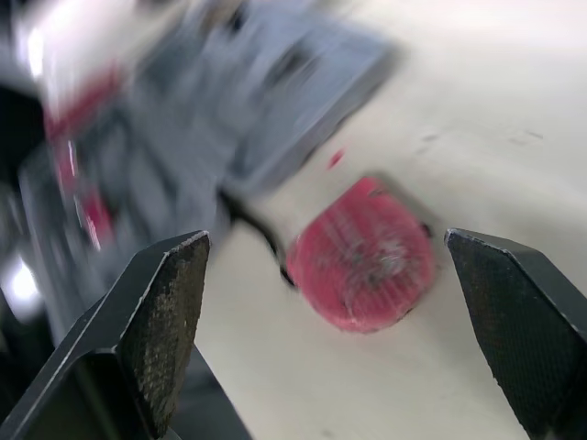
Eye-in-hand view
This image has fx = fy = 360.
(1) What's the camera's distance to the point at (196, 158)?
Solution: 222 mm
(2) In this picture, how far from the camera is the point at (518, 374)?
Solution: 69 mm
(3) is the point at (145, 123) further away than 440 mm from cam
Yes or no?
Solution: No
